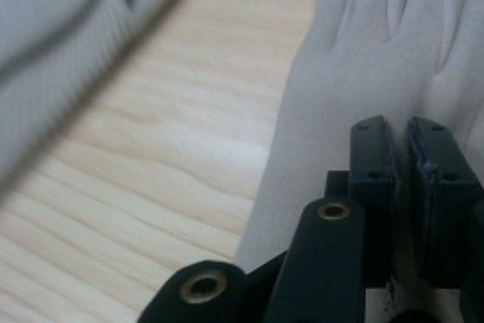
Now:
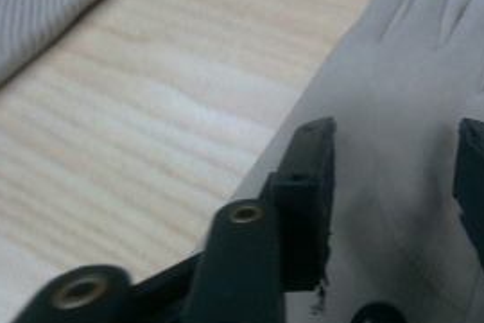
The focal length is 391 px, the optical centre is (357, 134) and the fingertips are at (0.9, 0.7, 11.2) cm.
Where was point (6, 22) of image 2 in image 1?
[6, 117]
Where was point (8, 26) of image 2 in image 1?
[8, 120]
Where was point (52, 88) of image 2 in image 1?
[59, 184]
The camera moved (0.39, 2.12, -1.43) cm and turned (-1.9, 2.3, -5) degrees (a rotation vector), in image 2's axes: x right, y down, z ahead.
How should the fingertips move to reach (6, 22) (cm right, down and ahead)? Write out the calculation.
Same point in image 1: (6, 117)
Lens distortion: small
Without the rotation = (6, 117) rotated by (1.9, -2.3, 5) degrees = (-21, 71)
Shift in y = 71 − 22 = 49 px
Pixels from centre = 71 − 134 = -63 px
Depth = (focal length × move down − pixels from centre × move ahead) ÷ shift = (391 × 2.12 − (-63) × (-1.43)) ÷ 49 = (828.92 − 90.09) ÷ 49 = 738.83 ÷ 49 = 15.1 cm
Right of the camera ≈ -13.7 cm
Down from the camera ≈ -4.4 cm
From the fingertips = (right, down, depth) − fingertips = (-13.7, -4.4, 15.1) − (0.9, 0.7, 11.2) = (-14.6, -5.1, 3.9) cm
Between the fingers? no
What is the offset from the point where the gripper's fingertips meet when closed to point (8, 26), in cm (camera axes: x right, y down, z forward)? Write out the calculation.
Same point in image 1: (8, 120)
Lens distortion: small
Without the rotation = (8, 120) rotated by (1.9, -2.3, 5) degrees = (-19, 74)
Shift in y = 74 − 26 = 48 px
Pixels from centre = 74 − 134 = -60 px
Depth = (focal length × move down − pixels from centre × move ahead) ÷ shift = (391 × 2.12 − (-60) × (-1.43)) ÷ 48 = (828.92 − 85.8) ÷ 48 = 743.12 ÷ 48 = 15.5 cm
Right of the camera ≈ -14.0 cm
Down from the camera ≈ -4.3 cm
From the fingertips = (right, down, depth) − fingertips = (-14.0, -4.3, 15.5) − (0.9, 0.7, 11.2) = (-14.9, -5.0, 4.3) cm
Between the fingers? no
